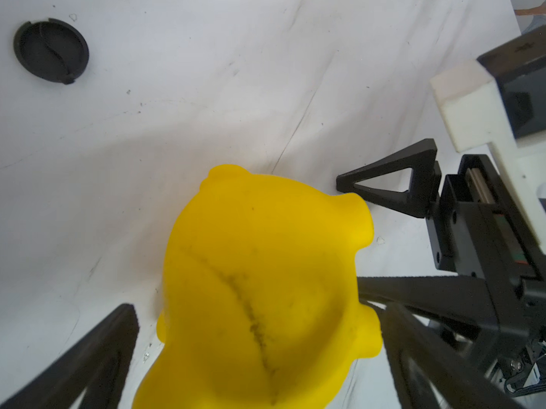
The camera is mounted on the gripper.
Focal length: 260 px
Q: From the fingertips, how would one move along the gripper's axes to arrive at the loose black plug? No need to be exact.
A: Left: 12 cm, up: 8 cm, forward: 10 cm
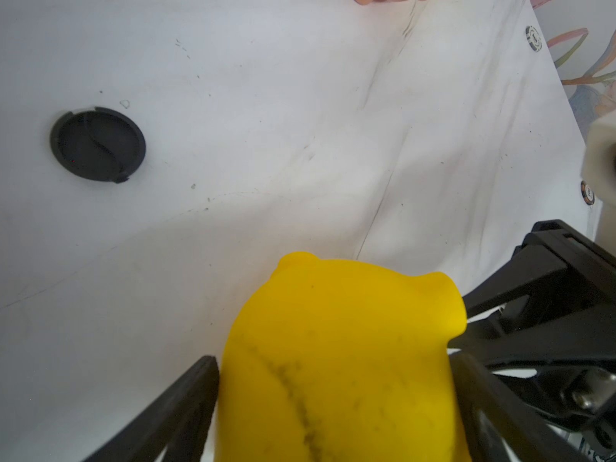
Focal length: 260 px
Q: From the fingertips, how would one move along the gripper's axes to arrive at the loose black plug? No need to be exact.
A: Left: 12 cm, up: 6 cm, forward: 7 cm
